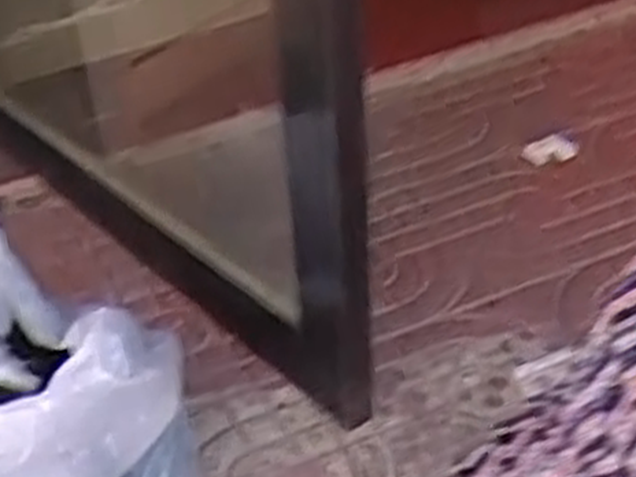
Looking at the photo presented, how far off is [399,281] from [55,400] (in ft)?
2.084

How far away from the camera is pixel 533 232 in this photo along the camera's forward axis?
147.7 centimetres

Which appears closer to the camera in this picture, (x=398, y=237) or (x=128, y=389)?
(x=128, y=389)

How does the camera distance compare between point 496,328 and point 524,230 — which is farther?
point 524,230

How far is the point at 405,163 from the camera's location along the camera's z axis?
1637 millimetres

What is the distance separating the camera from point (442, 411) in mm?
1164

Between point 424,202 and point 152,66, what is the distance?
0.570 meters

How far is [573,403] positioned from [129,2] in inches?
79.91

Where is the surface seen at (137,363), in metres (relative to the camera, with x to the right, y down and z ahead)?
(-0.159, 0.111, 0.934)

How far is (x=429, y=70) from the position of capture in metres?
1.865

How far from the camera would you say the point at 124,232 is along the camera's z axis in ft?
3.913

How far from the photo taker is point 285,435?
3.749 feet

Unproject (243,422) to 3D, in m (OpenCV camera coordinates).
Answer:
(-0.082, 0.202, 1.161)

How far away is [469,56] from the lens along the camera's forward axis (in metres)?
1.922

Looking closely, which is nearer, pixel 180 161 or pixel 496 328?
pixel 496 328

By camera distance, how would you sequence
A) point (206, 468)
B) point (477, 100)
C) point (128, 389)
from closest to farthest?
point (128, 389)
point (206, 468)
point (477, 100)

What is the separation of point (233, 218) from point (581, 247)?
1.525 feet

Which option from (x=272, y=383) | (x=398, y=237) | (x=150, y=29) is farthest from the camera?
(x=150, y=29)

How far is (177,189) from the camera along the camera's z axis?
4.950 feet

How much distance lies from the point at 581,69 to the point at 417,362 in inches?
35.68

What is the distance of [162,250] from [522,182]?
2.121 feet

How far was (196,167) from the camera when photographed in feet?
5.117

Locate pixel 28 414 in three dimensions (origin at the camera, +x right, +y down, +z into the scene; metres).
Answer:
(-0.230, 0.140, 0.830)
